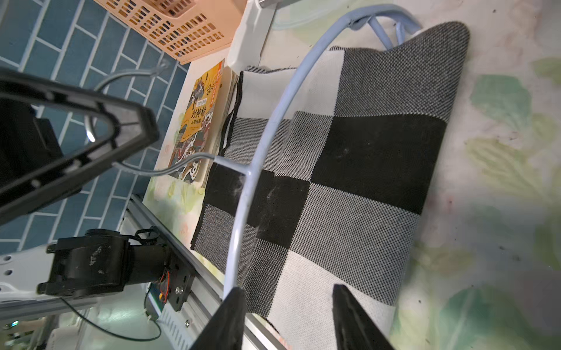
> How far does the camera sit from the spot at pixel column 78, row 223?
~513 mm
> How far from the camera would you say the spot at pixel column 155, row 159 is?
~602 mm
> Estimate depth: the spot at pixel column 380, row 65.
~203 mm
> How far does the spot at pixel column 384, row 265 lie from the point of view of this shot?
~163 mm
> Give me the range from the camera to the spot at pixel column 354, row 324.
~68 mm
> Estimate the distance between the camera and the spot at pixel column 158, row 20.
~430 mm
